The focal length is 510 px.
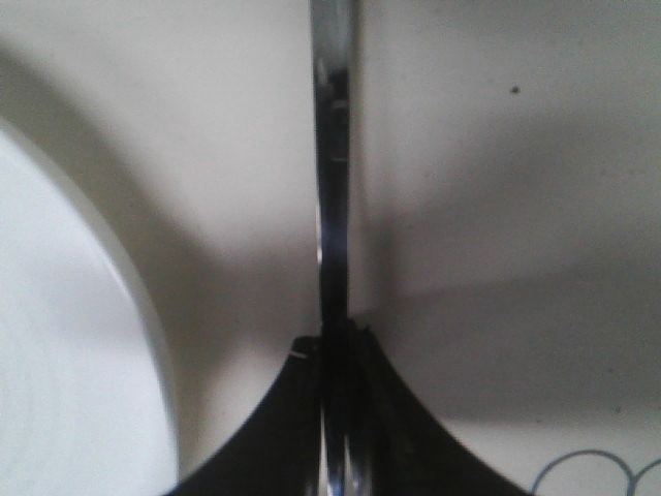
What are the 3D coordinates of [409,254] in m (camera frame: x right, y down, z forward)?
(0.019, 0.004, 0.118)

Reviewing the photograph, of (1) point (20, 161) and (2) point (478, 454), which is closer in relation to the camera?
(1) point (20, 161)

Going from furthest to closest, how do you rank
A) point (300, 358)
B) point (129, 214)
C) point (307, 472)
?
point (129, 214)
point (300, 358)
point (307, 472)

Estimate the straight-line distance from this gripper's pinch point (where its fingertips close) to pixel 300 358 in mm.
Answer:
20

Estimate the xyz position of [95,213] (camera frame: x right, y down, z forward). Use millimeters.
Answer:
(-51, -5, 113)

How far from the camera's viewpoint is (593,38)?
0.102 metres

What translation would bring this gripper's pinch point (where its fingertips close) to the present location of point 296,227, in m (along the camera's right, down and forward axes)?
(-0.010, -0.034, 0.002)

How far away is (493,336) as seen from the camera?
0.397 ft

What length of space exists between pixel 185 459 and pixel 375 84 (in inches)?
4.27

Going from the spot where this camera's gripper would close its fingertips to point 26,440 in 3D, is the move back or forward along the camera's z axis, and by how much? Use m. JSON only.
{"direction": "forward", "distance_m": 0.021}

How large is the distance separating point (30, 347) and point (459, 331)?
4.22 inches

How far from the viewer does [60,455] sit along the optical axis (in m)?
0.137

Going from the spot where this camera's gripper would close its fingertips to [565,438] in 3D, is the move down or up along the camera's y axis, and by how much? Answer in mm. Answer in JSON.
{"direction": "down", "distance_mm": 18}

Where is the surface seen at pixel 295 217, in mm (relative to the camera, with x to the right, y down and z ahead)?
(-7, -4, 118)

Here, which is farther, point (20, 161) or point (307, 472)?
point (20, 161)

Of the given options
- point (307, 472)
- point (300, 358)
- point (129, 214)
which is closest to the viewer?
point (307, 472)

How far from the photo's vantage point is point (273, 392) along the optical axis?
0.289 ft

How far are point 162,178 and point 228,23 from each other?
0.123ft

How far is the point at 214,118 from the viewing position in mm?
114

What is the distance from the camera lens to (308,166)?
0.115 m

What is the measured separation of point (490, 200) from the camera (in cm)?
11.3

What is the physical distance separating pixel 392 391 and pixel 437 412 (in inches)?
1.86

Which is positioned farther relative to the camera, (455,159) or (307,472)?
(455,159)

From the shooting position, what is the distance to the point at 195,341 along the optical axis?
0.129 m

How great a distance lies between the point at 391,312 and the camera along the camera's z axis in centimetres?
12.2

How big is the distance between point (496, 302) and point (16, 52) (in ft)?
0.400

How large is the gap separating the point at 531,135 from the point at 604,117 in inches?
0.58
